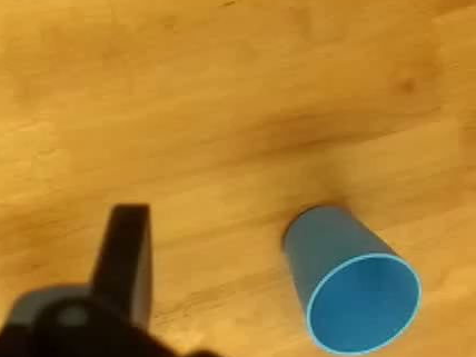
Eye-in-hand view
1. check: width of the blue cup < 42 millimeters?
no
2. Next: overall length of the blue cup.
101 millimeters
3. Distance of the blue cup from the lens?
565 millimeters
